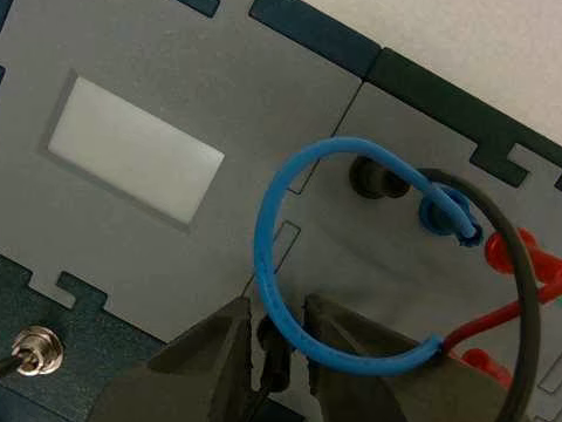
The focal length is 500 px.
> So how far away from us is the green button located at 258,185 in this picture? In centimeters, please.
Not in this picture
> Locate a grey panel with one point.
109,53
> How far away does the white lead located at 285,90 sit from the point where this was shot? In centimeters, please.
Not found
